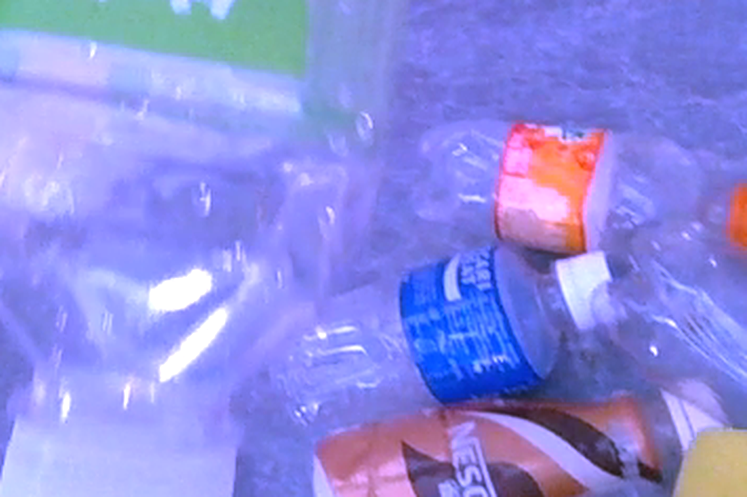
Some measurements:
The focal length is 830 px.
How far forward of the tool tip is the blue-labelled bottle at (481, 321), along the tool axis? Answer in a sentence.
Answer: The approach depth from the fingertips to the blue-labelled bottle at (481, 321) is about 21.2cm.
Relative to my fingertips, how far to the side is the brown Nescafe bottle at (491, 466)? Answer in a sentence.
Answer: In the left-right direction, the brown Nescafe bottle at (491, 466) is displaced from the claw by 8.8cm right.
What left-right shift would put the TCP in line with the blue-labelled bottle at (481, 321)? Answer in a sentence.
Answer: Compared with the fingertips, the blue-labelled bottle at (481, 321) sits off to the side by 8.9cm right.
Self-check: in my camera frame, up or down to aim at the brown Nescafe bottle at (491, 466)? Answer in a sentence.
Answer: To face the brown Nescafe bottle at (491, 466) head-on, the arm should shift in its camera frame down.
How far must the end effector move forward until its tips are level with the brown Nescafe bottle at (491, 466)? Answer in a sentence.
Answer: The remaining forward travel before the fingers are even with the brown Nescafe bottle at (491, 466) is 16.8cm.
